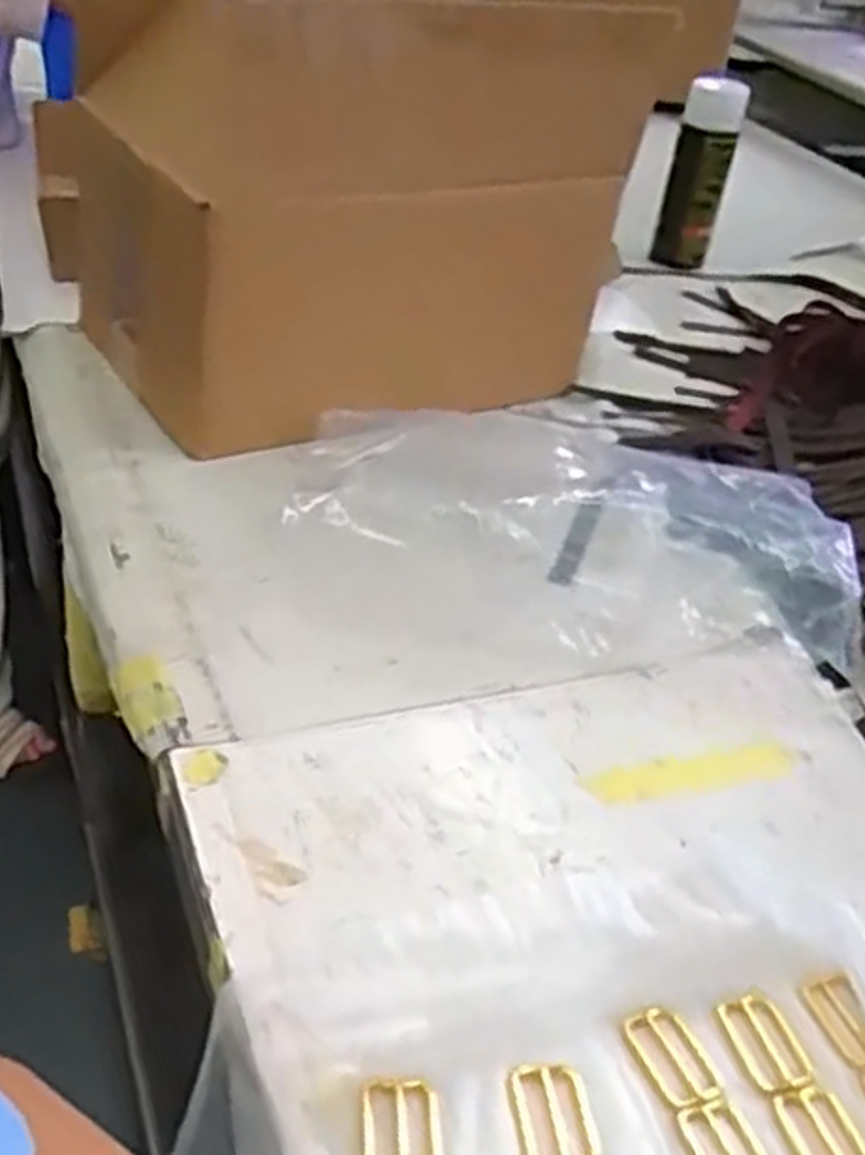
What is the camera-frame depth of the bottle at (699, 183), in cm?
130.3
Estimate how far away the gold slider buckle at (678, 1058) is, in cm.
50.3
